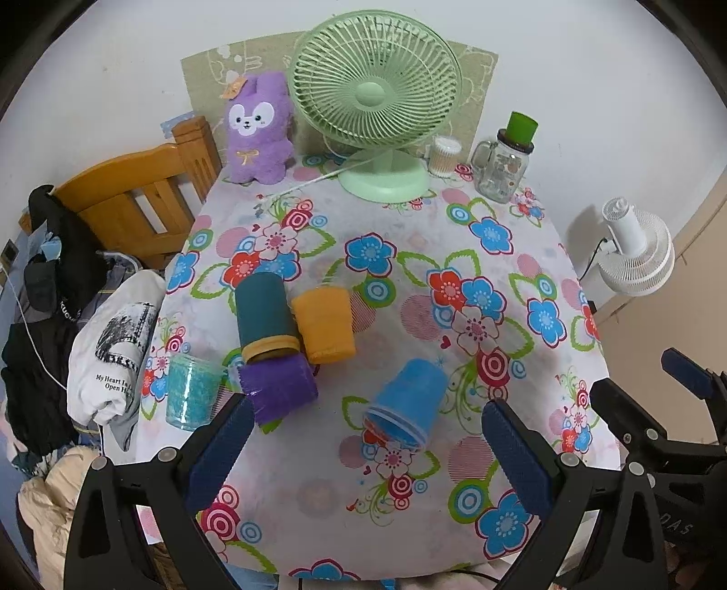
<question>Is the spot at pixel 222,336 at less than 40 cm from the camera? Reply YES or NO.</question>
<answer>YES</answer>
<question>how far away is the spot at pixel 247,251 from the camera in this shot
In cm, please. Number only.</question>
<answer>39.8</answer>
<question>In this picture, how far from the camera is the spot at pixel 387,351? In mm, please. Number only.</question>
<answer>336</answer>
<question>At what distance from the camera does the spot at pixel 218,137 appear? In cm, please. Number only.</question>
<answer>45.0</answer>
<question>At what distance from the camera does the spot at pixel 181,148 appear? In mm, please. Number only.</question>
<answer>407</answer>
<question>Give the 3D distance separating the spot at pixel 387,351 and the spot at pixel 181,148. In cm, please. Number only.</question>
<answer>57.0</answer>
